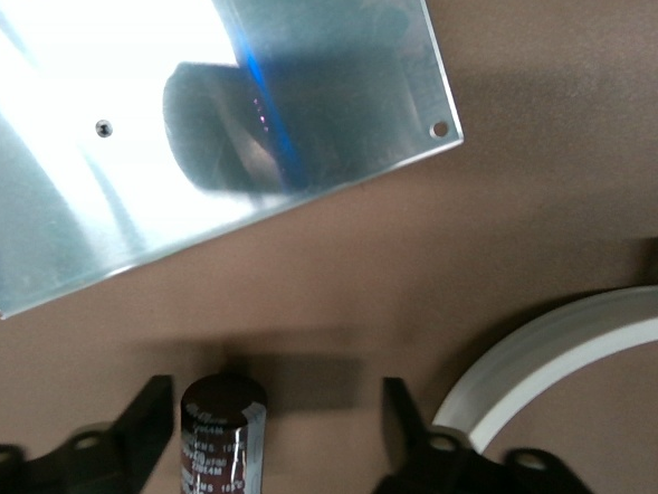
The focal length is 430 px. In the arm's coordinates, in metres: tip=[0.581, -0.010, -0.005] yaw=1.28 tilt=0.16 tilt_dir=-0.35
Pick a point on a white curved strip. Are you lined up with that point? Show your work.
White curved strip: at (589, 329)
Where the gripper would land: (277, 402)
Offset right in the picture: about 0.102 m
Offset up in the picture: about 0.038 m
Picture right, in the arm's axes = (cos(yaw), sin(yaw)) = (cos(1.28), sin(1.28)) = (0.287, 0.958)
Picture up, in the arm's axes = (-sin(yaw), cos(yaw)) = (-0.958, 0.287)
Move = offset right * picture right + offset up * picture up = 0.102 * (0.287, 0.958) + 0.038 * (-0.958, 0.287) = (-0.007, 0.109) m
New position = tip + move = (0.581, -0.010) + (-0.007, 0.109) = (0.574, 0.099) m
Length of the move = sqrt((-0.007)^2 + 0.109^2) = 0.109 m
Lined up (within 0.02 m)? 0.109 >= 0.02, so no
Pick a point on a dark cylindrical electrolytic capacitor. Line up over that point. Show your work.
Dark cylindrical electrolytic capacitor: at (225, 404)
Where the gripper would land: (277, 402)
Offset right in the picture: about -0.016 m
Offset up in the picture: about 0.012 m
Picture right, in the arm's axes = (cos(yaw), sin(yaw)) = (cos(1.28), sin(1.28)) = (0.287, 0.958)
Picture up, in the arm's axes = (-sin(yaw), cos(yaw)) = (-0.958, 0.287)
Move = offset right * picture right + offset up * picture up = -0.016 * (0.287, 0.958) + 0.012 * (-0.958, 0.287) = (-0.016, -0.012) m
New position = tip + move = (0.581, -0.010) + (-0.016, -0.012) = (0.565, -0.022) m
Length of the move = sqrt((-0.016)^2 + (-0.012)^2) = 0.02000 m
Lined up before moving (within 0.02 m)? 0.02000 >= 0.02, so no
